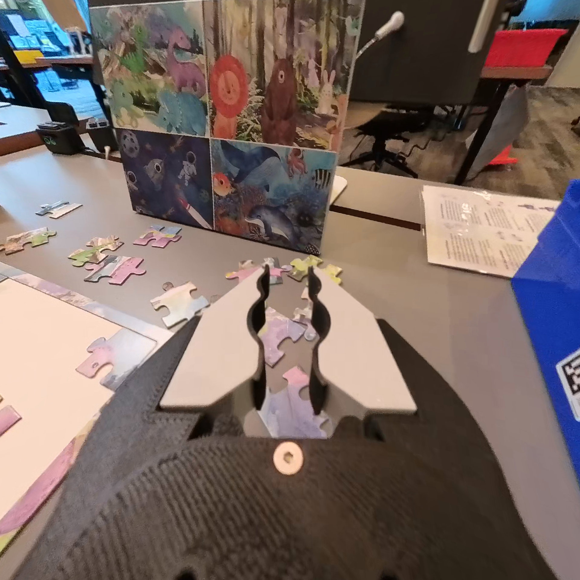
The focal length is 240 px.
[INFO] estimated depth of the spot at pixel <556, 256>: 19.8 cm
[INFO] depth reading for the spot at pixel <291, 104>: 23.7 cm
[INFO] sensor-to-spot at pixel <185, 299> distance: 25.2 cm
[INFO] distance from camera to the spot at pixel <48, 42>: 353.8 cm
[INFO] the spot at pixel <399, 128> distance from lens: 173.9 cm
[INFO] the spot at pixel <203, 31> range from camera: 23.7 cm
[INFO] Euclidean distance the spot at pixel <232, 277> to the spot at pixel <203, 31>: 24.1 cm
